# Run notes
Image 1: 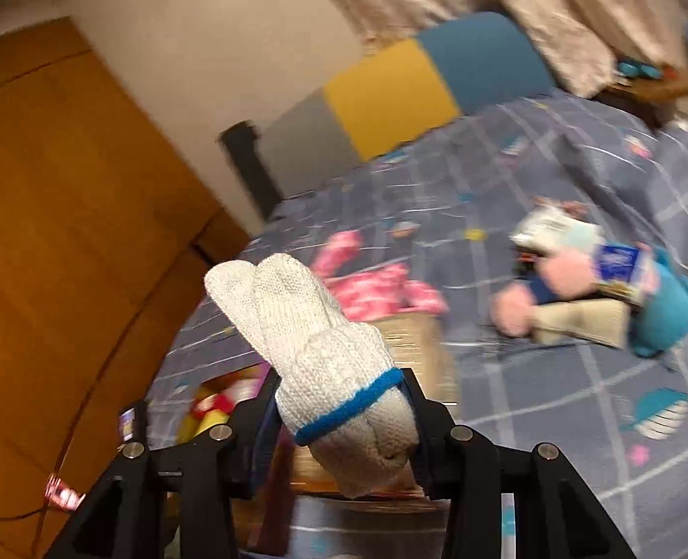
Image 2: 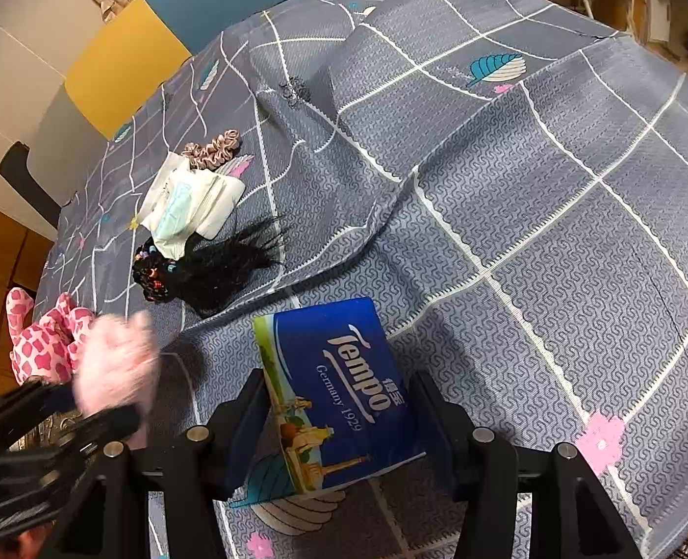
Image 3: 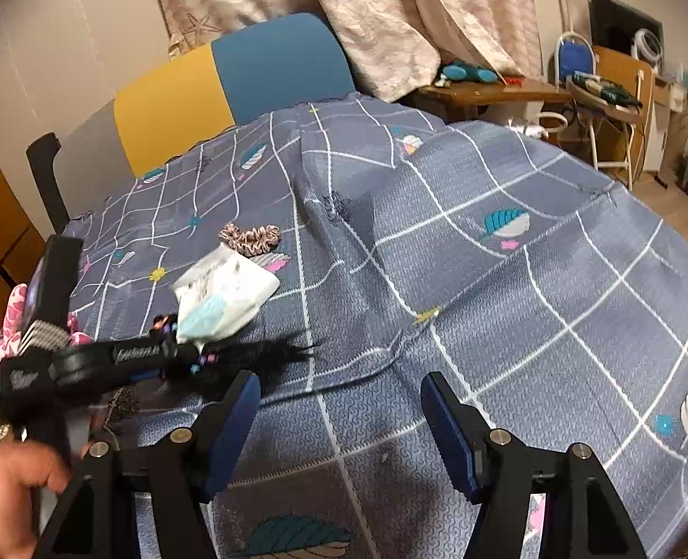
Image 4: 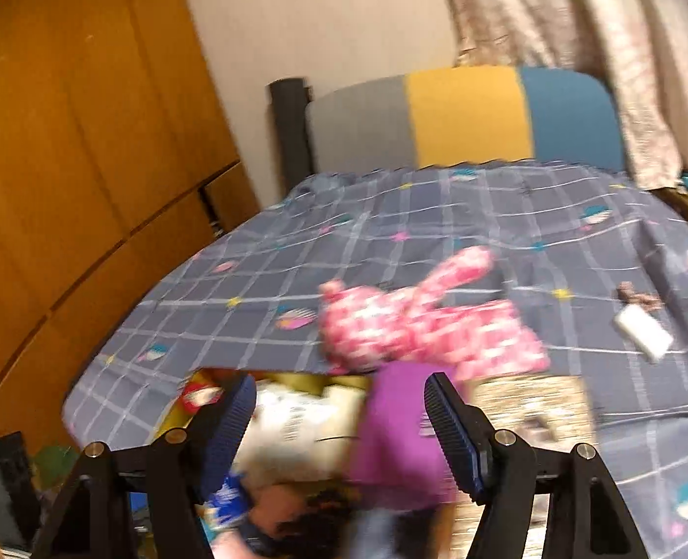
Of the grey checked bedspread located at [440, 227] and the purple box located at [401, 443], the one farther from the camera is the grey checked bedspread.
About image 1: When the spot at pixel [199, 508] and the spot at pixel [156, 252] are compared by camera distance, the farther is the spot at pixel [156, 252].
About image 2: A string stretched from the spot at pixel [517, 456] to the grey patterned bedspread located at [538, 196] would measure 14.0 centimetres.
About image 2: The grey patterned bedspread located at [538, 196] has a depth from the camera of 14.1 centimetres.
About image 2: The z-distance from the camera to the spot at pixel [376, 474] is 9.4 centimetres.
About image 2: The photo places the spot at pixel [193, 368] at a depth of 19.1 centimetres.
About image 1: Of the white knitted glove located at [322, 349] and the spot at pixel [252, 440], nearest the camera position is the spot at pixel [252, 440].
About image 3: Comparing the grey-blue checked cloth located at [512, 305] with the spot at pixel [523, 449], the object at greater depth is the grey-blue checked cloth located at [512, 305].
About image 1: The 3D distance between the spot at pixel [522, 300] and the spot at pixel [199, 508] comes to 32.1 centimetres.
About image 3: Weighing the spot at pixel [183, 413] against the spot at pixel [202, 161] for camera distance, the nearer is the spot at pixel [183, 413].
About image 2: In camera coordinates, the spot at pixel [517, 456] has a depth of 6.0 centimetres.
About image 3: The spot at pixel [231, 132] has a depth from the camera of 68.3 centimetres.
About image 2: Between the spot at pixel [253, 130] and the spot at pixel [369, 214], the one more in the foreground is the spot at pixel [369, 214].
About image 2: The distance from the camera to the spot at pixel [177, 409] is 18.3 centimetres.
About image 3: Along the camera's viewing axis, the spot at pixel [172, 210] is 55.7 centimetres out.
